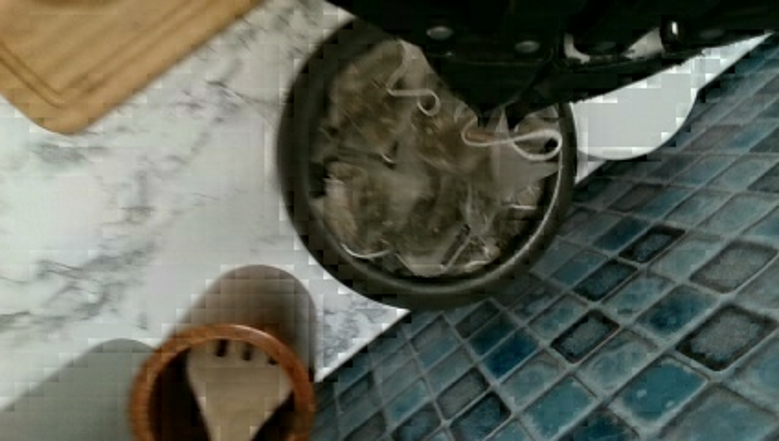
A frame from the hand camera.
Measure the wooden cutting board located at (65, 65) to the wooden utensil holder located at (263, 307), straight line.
21.2 centimeters
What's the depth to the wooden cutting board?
37.0 centimeters
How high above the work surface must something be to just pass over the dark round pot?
14.3 centimeters
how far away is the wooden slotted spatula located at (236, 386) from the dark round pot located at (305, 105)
16.7 centimeters
